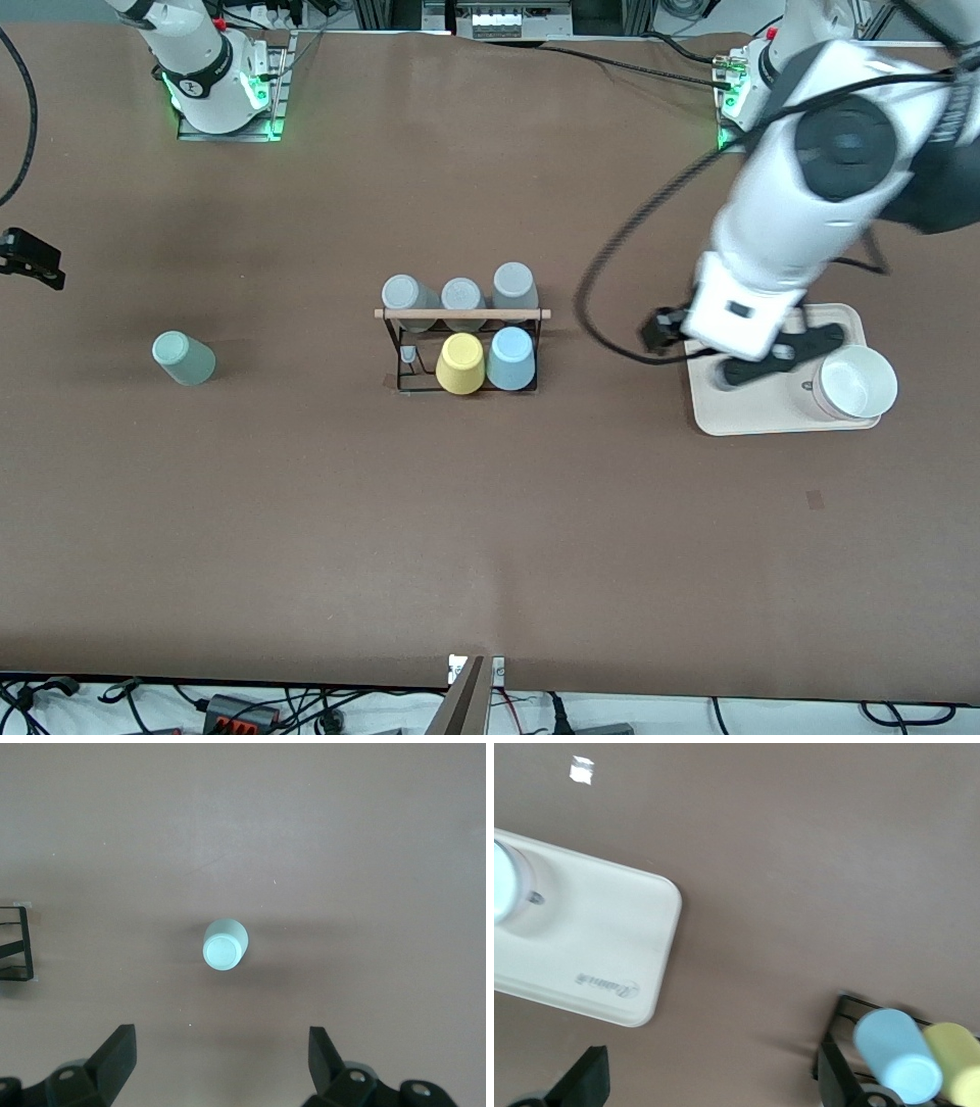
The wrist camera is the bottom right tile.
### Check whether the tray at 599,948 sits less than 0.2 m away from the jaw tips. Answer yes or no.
No.

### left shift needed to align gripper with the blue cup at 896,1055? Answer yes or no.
No.

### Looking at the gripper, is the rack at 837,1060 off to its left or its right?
Hmm, right.

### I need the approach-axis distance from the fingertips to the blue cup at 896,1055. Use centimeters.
19.1 cm.

